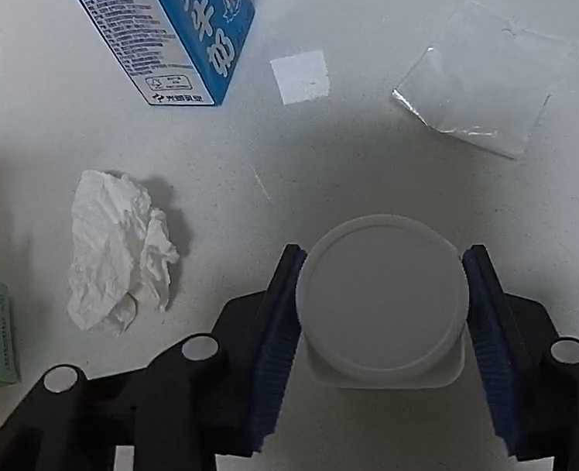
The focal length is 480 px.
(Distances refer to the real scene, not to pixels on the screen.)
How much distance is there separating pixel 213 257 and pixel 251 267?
0.017 m

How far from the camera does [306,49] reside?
0.716 ft

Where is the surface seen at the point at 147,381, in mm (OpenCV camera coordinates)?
(-24, 25, 75)

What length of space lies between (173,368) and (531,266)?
0.449 feet

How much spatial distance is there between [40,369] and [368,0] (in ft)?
0.791

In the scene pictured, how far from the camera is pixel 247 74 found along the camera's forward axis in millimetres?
220

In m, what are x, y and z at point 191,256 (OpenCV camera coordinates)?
(-0.040, 0.010, 0.194)

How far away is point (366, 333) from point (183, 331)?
4.22 inches

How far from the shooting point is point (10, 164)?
237 mm

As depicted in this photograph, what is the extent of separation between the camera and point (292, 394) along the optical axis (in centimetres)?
16.7

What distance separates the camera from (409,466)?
5.88 inches

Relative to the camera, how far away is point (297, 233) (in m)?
0.187

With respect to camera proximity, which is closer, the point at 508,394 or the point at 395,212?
the point at 508,394

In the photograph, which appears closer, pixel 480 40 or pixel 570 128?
pixel 570 128

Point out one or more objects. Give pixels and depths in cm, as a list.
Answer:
- milk carton [162, 1]: 15.7 cm
- tissue [115, 249]: 16.9 cm
- cup [382, 307]: 9.6 cm

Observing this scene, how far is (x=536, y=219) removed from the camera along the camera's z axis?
16.7cm

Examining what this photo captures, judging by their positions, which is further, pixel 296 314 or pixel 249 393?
pixel 296 314

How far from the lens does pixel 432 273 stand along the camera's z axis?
9.7 centimetres
